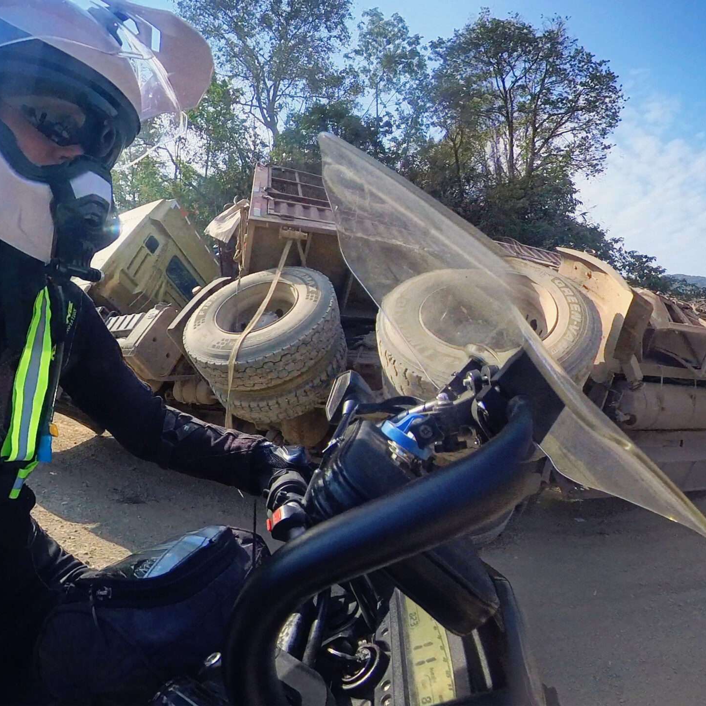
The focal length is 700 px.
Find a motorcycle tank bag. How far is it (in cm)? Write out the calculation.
Pixel: (144, 616)
Edges: (44, 684), (263, 541)
Span in the image = √((263 - 44)² + (684 - 541)²) = 262 px
Real span ≈ 29.4 cm
Distance from the camera = focal length × real span / span in the image = 700 × 29.4 / 262 = 78.5 cm
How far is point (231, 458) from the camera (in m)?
1.11
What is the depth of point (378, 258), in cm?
99.2
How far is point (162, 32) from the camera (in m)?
1.10
